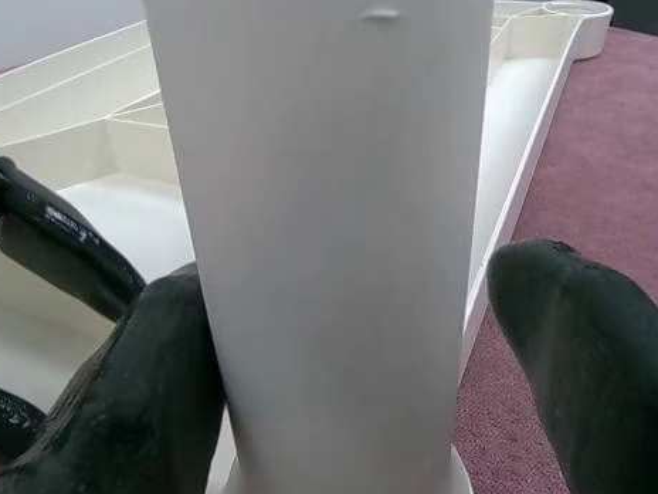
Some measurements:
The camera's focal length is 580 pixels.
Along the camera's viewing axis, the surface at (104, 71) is 0.350 metres out.
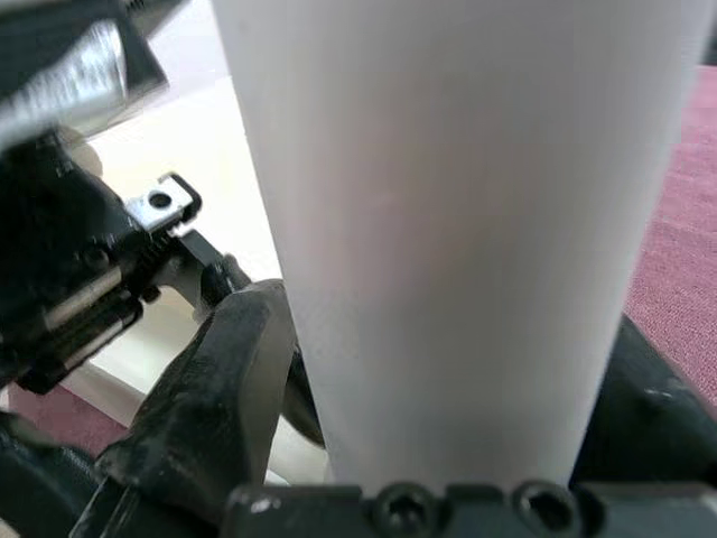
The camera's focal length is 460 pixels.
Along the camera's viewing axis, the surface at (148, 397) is 0.063 metres out.
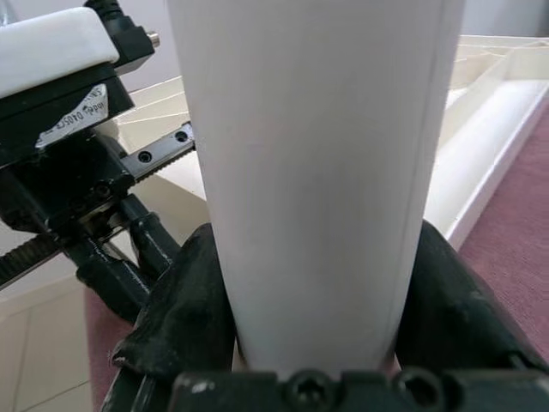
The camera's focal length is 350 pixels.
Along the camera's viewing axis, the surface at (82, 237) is 0.128 metres out.
